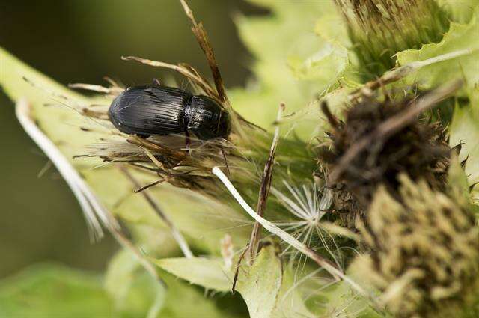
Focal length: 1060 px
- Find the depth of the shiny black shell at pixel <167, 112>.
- approximately 4.5 inches
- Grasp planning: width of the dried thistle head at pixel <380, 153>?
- approximately 0.4 inches
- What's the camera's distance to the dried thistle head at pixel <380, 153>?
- approximately 3.7 inches
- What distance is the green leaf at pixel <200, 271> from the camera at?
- approximately 4.7 inches
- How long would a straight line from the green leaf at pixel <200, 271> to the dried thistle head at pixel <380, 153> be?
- approximately 1.3 inches
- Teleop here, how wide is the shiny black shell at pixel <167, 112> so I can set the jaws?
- approximately 0.2 inches
